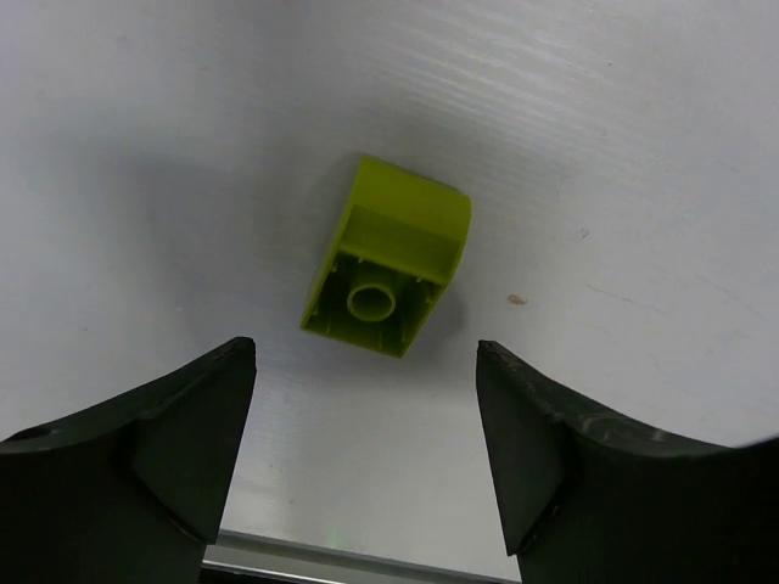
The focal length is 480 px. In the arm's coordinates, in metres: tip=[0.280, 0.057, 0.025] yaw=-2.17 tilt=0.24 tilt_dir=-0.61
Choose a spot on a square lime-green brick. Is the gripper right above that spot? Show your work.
Square lime-green brick: pixel (391, 262)
Going straight down, the gripper lands at: (365, 315)
Error right in the picture ≈ 0.008 m
Error up in the picture ≈ 0.038 m
Picture right, in the arm's axes = (cos(yaw), sin(yaw)) = (cos(-2.17), sin(-2.17)) = (-0.564, -0.826)
Picture up, in the arm's axes = (-sin(yaw), cos(yaw)) = (0.826, -0.564)
Move = error right × picture right + error up × picture up = 0.008 × (-0.564, -0.826) + 0.038 × (0.826, -0.564) = (0.027, -0.028) m
Target = tip + move = (0.280, 0.057) + (0.027, -0.028) = (0.307, 0.029) m
Distance to move = √(0.027² + (-0.028)²) = 0.039 m
Lined up (within 0.02 m)? 0.039 ≥ 0.02, so no
